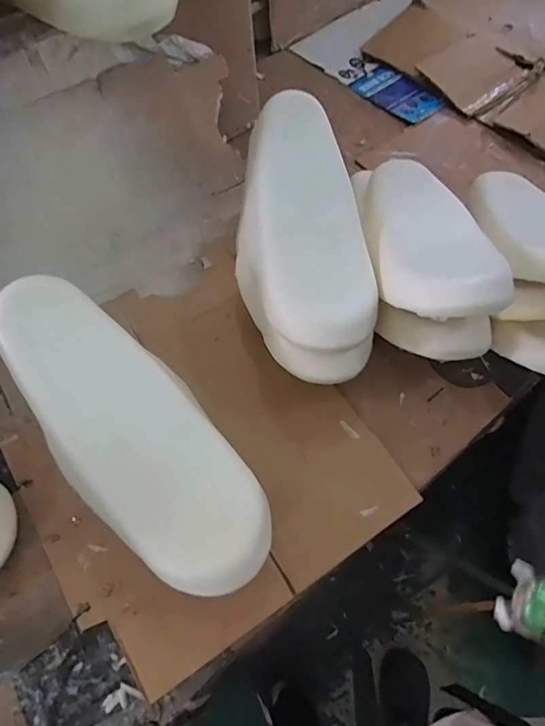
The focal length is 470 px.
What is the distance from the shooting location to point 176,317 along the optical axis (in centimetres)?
87.9

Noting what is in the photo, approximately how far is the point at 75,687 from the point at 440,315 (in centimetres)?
69.5

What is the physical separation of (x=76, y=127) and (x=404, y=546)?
1.36 meters

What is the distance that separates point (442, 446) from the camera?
2.552 ft

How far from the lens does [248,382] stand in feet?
2.59

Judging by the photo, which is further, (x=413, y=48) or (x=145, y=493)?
(x=413, y=48)

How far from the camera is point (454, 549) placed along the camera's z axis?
136.8cm

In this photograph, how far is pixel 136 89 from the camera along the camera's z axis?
86.6cm

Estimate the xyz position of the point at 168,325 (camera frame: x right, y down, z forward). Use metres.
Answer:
(-0.195, -0.071, 0.870)

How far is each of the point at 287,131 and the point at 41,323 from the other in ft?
1.61

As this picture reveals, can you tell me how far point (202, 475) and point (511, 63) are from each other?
4.579 feet

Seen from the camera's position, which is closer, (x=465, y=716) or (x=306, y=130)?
(x=465, y=716)

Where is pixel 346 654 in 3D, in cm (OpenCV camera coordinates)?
(20.2, 79.1, 126.2)

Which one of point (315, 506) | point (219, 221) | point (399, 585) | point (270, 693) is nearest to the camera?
point (315, 506)

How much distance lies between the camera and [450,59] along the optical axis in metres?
1.29

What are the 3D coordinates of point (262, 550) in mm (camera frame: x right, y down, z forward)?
(-13, 240, 594)

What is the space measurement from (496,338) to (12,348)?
69.9 centimetres

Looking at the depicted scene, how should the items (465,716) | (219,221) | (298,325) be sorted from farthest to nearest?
(219,221)
(298,325)
(465,716)

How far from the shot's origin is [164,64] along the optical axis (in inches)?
34.48

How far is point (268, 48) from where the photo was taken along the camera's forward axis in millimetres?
1421

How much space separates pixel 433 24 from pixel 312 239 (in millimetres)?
1041

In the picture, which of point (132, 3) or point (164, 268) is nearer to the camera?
point (132, 3)

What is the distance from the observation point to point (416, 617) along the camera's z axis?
1.32 m
